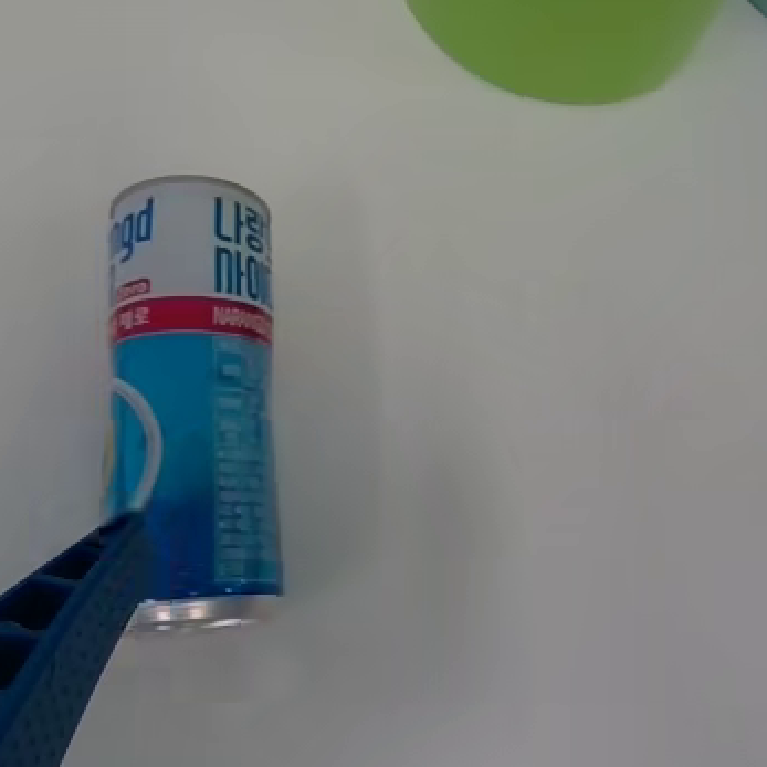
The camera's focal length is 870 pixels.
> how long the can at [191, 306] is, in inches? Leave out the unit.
5.2
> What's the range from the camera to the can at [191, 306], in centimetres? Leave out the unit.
25.8
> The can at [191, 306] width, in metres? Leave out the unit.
0.044
